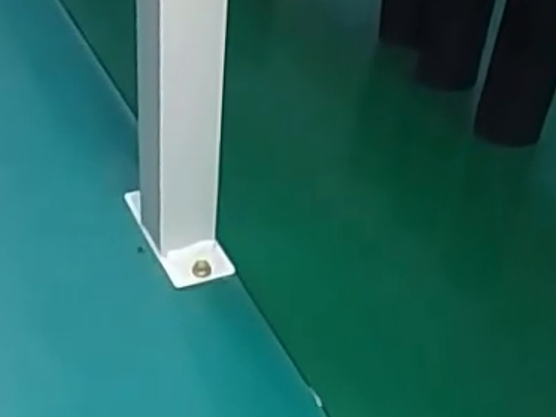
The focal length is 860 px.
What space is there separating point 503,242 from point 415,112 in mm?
146

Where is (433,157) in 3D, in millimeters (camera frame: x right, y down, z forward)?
(148, -49, 819)

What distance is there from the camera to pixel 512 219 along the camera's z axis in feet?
2.56

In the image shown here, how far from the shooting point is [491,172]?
30.43 inches

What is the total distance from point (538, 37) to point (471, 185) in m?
0.18

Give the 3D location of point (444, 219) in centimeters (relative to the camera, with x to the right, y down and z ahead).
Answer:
(16.3, 1.1, 83.9)

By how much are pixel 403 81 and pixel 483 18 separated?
4.09 inches

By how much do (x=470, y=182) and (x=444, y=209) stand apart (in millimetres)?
49

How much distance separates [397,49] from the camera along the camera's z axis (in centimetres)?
80.8

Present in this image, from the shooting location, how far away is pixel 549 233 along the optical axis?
774 millimetres

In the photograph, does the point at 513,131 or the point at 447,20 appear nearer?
the point at 513,131

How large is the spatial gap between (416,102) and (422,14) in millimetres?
82

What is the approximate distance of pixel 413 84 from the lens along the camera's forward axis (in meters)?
0.81

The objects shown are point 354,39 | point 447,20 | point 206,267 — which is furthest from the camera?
point 354,39

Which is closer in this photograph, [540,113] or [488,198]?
[540,113]

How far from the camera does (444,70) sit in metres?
0.78

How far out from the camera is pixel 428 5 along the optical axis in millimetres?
768

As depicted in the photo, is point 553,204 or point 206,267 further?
point 553,204

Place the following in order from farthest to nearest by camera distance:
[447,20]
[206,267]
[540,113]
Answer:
[447,20] > [540,113] > [206,267]

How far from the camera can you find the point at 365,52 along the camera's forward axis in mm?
840

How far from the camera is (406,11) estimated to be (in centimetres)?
78.5

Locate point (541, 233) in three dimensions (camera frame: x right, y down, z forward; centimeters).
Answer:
(23.8, 2.2, 77.6)

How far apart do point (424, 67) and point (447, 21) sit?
5.4 centimetres
